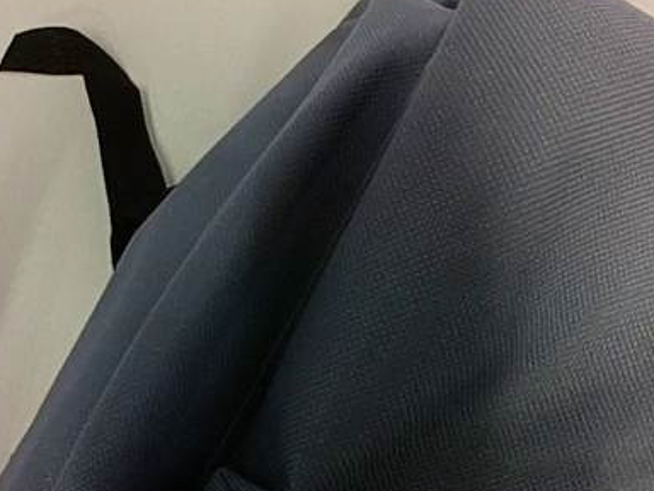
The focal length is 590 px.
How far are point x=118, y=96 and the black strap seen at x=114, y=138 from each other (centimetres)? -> 2.4 cm
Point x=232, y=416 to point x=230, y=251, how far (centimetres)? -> 3.7 cm
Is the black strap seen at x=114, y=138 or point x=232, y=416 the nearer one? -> point x=232, y=416
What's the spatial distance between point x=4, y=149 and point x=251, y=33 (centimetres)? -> 13.7 cm
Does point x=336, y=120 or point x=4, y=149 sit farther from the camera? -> point x=4, y=149
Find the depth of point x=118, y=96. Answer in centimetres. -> 26.4 cm
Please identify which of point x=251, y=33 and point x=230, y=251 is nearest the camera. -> point x=230, y=251
